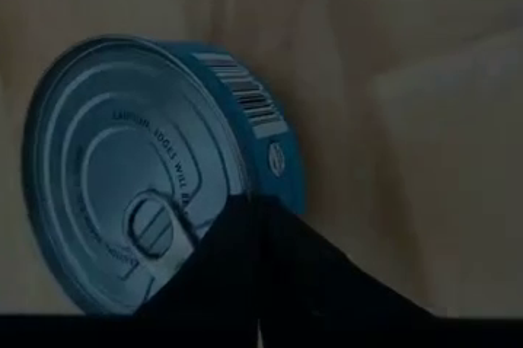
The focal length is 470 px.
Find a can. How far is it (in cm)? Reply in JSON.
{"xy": [159, 134], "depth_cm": 12.0}
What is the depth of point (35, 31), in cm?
19.7
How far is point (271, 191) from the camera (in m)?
0.112
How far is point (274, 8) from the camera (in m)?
0.151
